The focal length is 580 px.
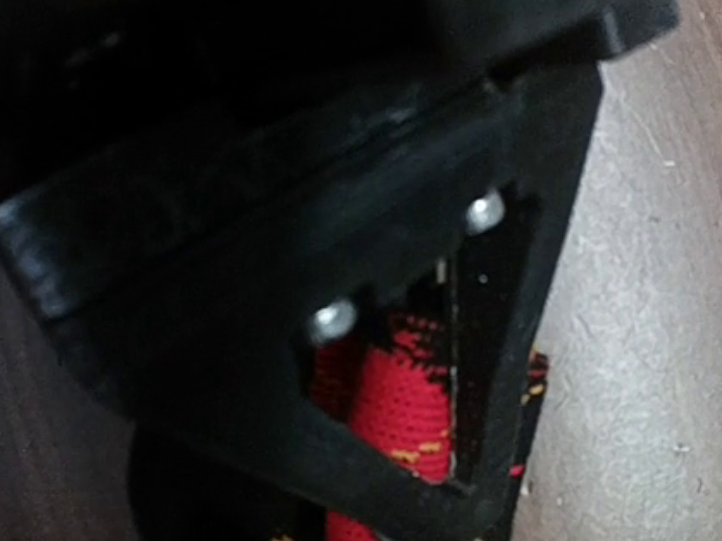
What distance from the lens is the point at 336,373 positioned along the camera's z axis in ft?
0.29

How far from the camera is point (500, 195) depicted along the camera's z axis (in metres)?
0.06

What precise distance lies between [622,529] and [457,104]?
0.11 metres

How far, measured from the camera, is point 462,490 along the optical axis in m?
0.09

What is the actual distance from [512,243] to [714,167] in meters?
0.08

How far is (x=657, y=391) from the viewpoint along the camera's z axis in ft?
0.38

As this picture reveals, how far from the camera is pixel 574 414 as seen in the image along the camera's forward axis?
0.379 feet

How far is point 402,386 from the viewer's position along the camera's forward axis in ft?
0.27

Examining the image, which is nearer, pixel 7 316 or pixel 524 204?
pixel 524 204

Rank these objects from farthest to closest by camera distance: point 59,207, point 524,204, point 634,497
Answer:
point 634,497, point 524,204, point 59,207

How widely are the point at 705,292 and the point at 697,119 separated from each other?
0.04 metres

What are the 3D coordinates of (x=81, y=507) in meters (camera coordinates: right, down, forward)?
(-0.068, 0.057, 0.121)

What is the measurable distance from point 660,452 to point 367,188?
0.10m

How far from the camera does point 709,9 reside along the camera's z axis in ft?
0.39

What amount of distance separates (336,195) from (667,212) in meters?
0.10

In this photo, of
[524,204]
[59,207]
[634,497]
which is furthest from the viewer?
[634,497]

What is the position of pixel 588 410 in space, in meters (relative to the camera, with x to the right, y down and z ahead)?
(0.049, 0.030, 0.115)

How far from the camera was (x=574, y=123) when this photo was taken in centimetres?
6.1

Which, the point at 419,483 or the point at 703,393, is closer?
the point at 419,483

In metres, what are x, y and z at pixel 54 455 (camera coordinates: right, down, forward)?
(-0.074, 0.045, 0.123)

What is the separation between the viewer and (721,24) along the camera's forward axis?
0.12 m

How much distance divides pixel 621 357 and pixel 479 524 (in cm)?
5.0
